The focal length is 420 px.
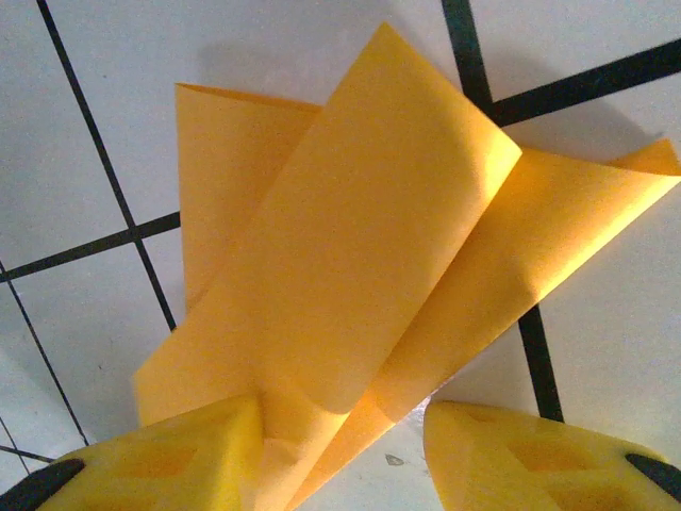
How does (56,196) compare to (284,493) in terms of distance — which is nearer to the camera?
(284,493)

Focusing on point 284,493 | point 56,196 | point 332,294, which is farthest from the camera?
point 56,196

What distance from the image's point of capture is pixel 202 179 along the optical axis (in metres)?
0.097

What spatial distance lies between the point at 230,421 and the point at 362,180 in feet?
0.162

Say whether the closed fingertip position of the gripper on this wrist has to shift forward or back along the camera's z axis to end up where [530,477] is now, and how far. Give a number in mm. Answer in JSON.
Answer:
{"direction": "back", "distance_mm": 36}

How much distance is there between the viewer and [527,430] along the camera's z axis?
0.070 meters

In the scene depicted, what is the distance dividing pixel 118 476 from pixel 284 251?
1.77 inches

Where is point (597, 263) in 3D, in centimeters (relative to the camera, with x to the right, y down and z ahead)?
(3.9, 0.1, 6.4)

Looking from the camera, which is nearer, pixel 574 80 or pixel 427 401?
pixel 574 80

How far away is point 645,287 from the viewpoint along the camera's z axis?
0.062m

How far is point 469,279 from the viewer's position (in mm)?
71

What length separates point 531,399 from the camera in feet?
0.252

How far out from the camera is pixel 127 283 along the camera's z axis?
5.13 inches

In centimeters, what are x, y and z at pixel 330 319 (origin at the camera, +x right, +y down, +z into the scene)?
(-0.2, 1.1, 8.0)

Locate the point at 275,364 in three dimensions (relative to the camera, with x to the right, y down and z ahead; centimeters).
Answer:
(-1.4, 2.3, 9.1)

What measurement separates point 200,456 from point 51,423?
192mm

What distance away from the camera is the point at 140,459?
69 mm

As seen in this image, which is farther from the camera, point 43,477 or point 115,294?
point 115,294

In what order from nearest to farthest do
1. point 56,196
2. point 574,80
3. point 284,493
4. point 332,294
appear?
point 574,80
point 332,294
point 284,493
point 56,196

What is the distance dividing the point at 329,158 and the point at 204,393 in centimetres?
7.1

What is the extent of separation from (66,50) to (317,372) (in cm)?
10.4

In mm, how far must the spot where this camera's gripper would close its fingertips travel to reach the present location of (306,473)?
19

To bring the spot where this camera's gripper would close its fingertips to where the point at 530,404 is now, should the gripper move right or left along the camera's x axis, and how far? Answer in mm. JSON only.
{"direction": "right", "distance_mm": 33}

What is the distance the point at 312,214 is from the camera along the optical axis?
78 millimetres

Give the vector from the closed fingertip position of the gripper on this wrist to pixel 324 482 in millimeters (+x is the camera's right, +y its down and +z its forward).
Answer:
(-6, 21, 10)

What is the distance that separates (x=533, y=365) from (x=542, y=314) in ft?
0.034

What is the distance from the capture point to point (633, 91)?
0.055m
